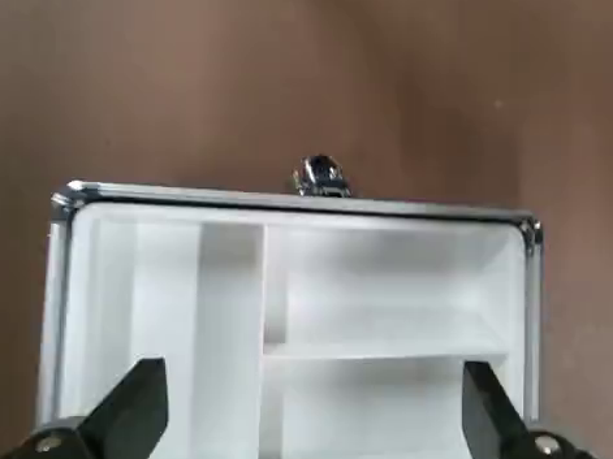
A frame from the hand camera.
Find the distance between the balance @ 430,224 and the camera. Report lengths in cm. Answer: I'd need a view that shows the balance, and this one doesn't.
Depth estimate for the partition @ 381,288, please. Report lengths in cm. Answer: About 29.3cm.
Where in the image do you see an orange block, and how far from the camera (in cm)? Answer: No orange block in view, so I can't say.
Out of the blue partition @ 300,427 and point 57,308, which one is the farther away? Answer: There isn't a blue partition in this view.
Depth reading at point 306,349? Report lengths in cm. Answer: About 27.8cm.
